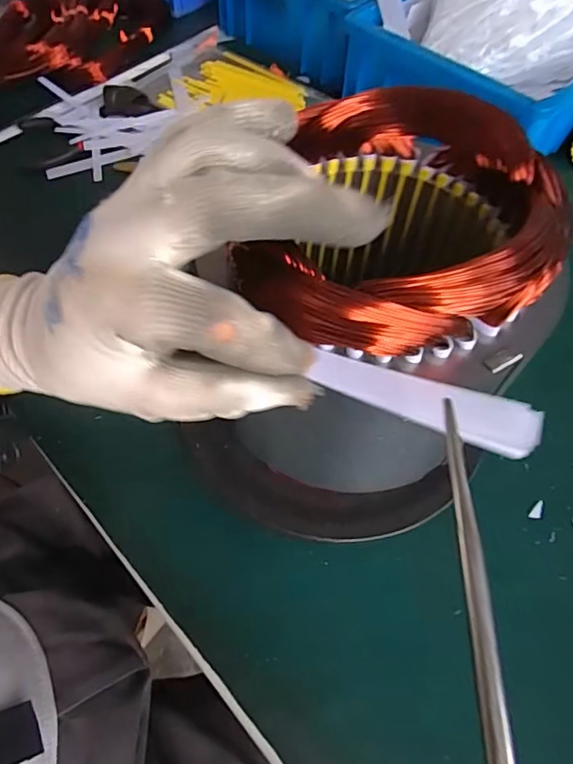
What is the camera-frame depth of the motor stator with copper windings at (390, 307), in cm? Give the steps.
Opposite edges: (376, 88), (376, 538)
True span across the view ≈ 22.8 cm
Span in the image = 538 − 88 = 450 px
Focal length ≈ 510 px
Depth = focal length × true span ÷ span in the image = 510 × 22.8 ÷ 450 = 25.8 cm
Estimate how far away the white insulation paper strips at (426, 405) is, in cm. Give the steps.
Opposite edges: (312, 363), (540, 438)
True span across the view ≈ 8.5 cm
Span in the image = √((540 − 312)² + (438 − 363)²) = 240 px
Depth = focal length × true span ÷ span in the image = 510 × 8.5 ÷ 240 = 18.1 cm
